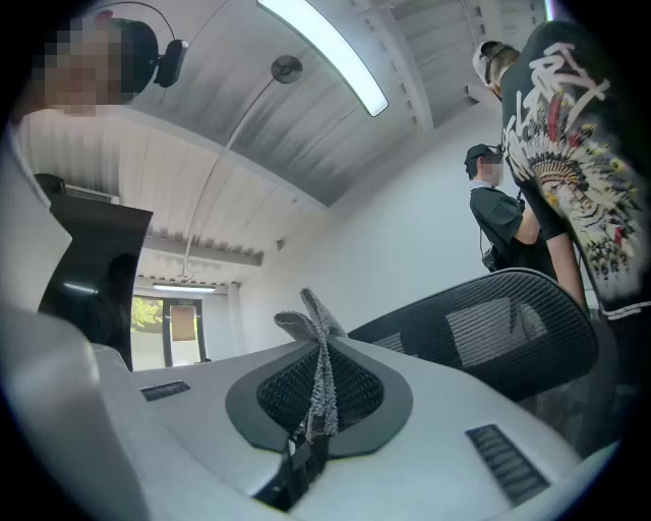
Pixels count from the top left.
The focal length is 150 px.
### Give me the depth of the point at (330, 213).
~2.78 m

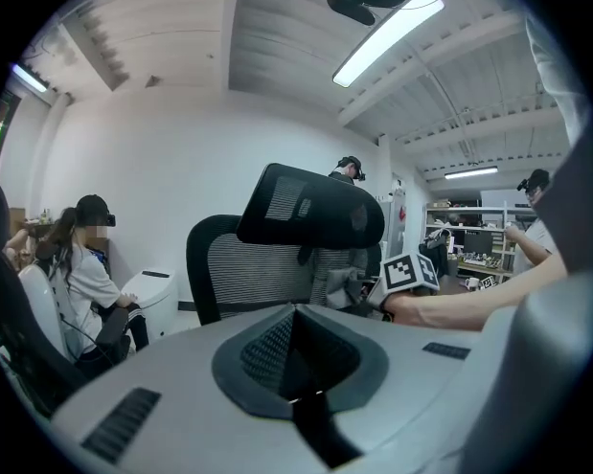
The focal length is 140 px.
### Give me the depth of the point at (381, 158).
~2.84 m

